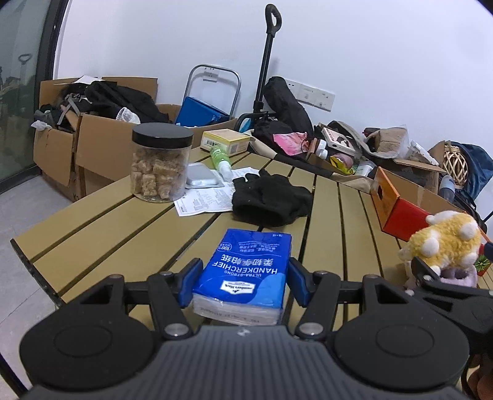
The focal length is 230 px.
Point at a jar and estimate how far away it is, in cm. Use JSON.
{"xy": [158, 174], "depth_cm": 28.8}
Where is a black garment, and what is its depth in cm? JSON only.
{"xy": [264, 200], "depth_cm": 30.4}
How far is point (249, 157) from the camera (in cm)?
57.1
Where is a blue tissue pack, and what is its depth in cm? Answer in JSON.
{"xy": [238, 288], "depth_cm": 11.8}
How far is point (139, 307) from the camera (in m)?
0.163
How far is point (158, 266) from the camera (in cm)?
20.9
